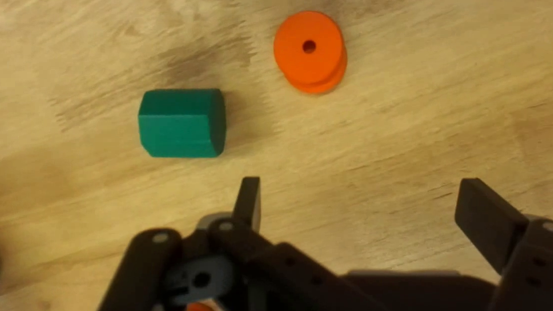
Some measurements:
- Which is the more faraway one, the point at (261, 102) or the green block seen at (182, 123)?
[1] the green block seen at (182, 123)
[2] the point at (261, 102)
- [2] the point at (261, 102)
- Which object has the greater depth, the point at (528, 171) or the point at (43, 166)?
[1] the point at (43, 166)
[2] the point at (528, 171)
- [1] the point at (43, 166)
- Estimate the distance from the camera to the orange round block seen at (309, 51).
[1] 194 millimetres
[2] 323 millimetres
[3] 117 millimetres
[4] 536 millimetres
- [1] 194 millimetres
